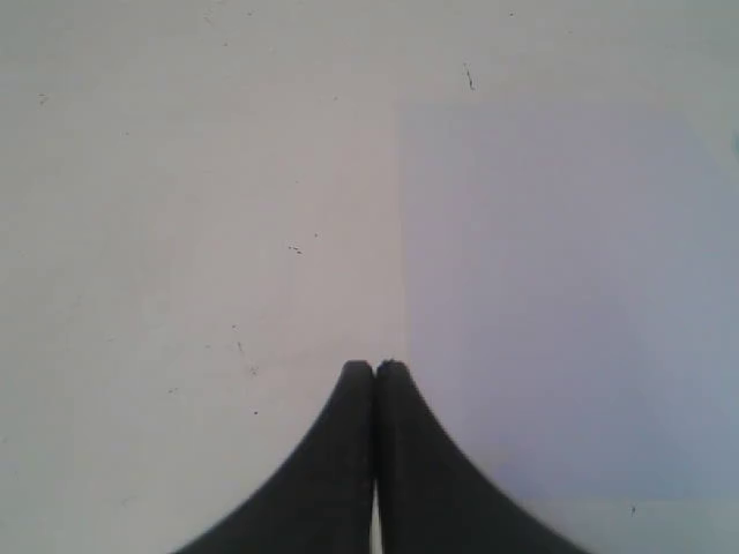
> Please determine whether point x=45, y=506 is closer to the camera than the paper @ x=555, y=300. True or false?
True.
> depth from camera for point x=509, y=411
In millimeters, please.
Roughly 239 mm.
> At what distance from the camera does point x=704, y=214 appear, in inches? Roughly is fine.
Roughly 13 in.
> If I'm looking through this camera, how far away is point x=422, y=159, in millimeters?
Roughly 364 mm.
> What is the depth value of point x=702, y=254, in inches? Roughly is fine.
Roughly 12 in.
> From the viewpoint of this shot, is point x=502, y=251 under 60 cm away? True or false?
True.
